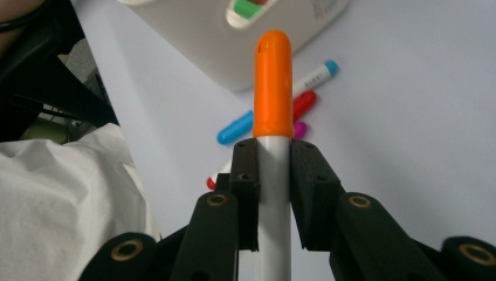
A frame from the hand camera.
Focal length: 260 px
- the blue cap at [331, 66] distance to camera (cm): 24
